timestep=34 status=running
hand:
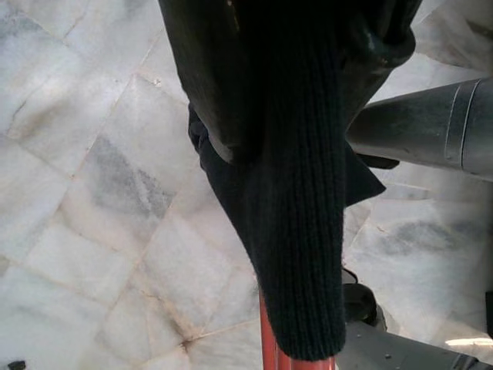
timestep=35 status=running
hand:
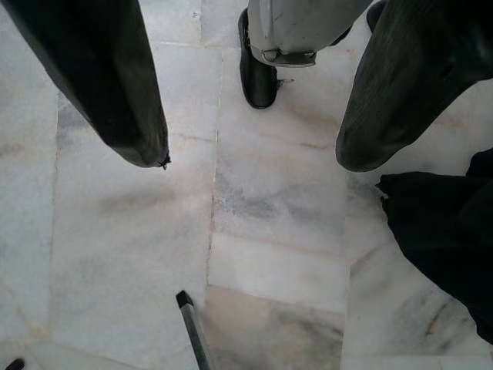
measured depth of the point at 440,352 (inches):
27.0
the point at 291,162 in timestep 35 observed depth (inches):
24.6
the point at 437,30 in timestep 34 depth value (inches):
32.8
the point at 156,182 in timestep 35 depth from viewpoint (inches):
24.5
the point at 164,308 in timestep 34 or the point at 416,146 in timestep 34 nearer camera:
point at 416,146 in timestep 34
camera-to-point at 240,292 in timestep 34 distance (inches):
31.8
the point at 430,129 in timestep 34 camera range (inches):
10.7
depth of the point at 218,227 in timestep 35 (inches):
24.8
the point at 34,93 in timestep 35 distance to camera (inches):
24.1
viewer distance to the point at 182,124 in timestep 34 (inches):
30.2
